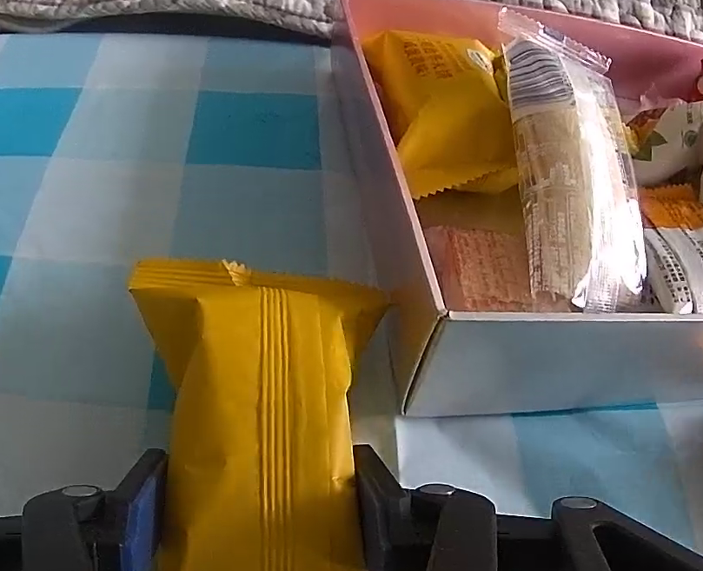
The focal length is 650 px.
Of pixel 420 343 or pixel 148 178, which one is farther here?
pixel 148 178

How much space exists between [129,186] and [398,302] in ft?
0.387

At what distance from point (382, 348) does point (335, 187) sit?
0.263 ft

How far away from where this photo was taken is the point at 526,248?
0.663 ft

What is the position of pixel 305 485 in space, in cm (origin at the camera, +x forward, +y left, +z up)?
(12.1, 0.8, -3.9)

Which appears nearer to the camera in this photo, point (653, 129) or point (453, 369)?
point (453, 369)

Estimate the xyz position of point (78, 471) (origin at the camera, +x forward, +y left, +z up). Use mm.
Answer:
(161, 74, -51)

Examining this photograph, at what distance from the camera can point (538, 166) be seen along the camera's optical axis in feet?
0.657

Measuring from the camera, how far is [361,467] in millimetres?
128

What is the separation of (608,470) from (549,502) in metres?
0.023

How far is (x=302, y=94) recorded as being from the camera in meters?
0.296

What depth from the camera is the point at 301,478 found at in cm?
12.2

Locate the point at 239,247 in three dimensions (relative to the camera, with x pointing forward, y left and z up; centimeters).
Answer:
(22.5, 3.9, 1.3)

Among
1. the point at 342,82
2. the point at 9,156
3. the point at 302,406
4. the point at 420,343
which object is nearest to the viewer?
the point at 302,406

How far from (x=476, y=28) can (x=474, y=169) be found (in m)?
0.114

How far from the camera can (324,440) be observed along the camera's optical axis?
12.8 cm

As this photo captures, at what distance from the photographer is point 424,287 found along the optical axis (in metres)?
0.161

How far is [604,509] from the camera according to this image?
0.094m

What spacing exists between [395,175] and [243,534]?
11.2cm

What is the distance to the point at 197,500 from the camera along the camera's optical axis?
11.8cm

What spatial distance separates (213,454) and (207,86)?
215 mm

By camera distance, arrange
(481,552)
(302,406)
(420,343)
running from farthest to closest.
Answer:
(420,343) → (302,406) → (481,552)

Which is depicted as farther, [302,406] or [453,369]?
[453,369]
